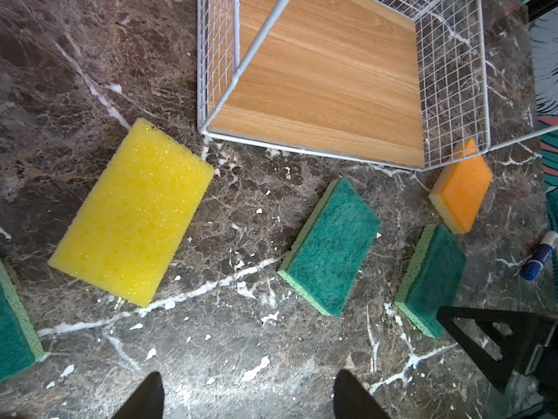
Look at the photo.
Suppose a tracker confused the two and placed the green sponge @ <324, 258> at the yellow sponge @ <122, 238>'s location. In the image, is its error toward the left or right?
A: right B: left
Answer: B
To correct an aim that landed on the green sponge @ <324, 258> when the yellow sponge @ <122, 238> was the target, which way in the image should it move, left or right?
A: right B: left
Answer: B
